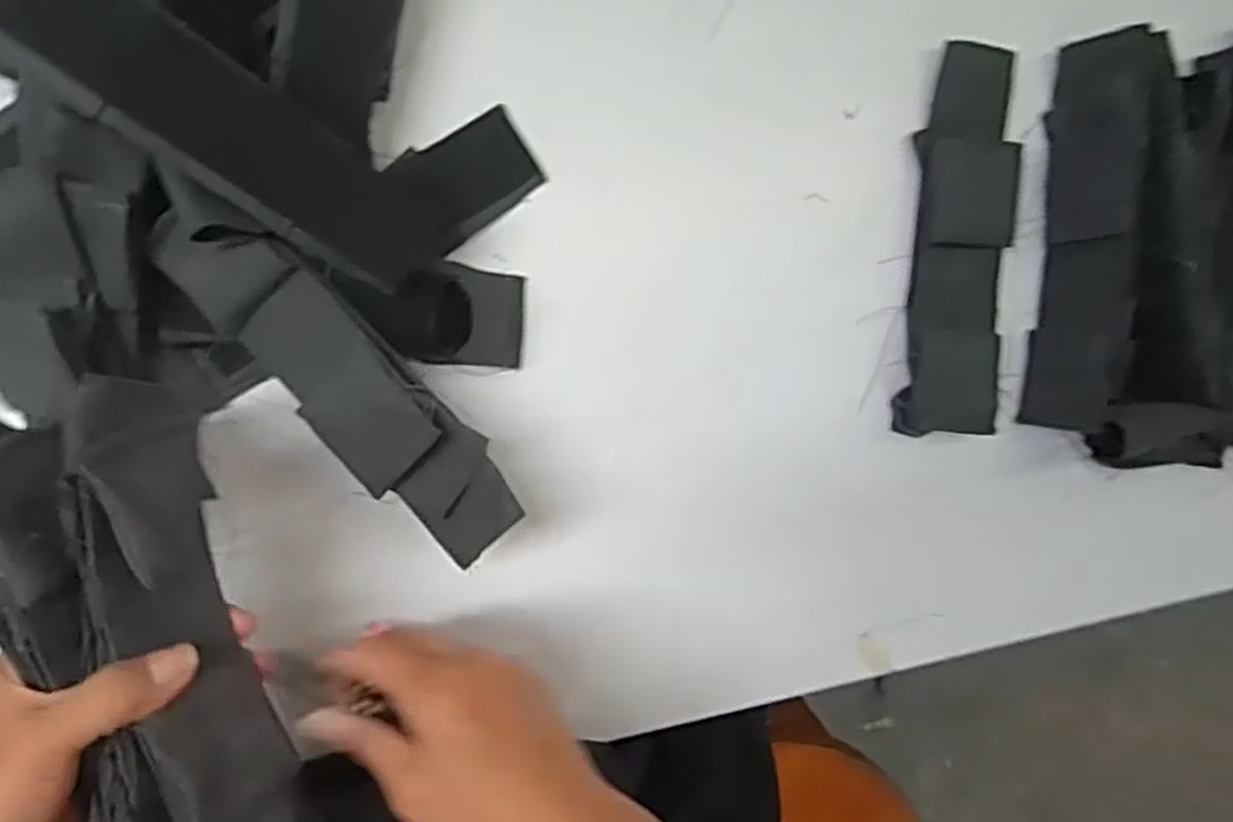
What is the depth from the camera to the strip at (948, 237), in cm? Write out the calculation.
Edge pixels: (974, 42), (946, 432)
True size across the line of sight ≈ 20.6 cm
Size in the image = sqrt((974 - 946)^2 + (432 - 42)^2) = 391 px
Focal length ≈ 880 px
Distance = focal length * true size / size in the image = 880 * 20.6 / 391 = 46.4 cm
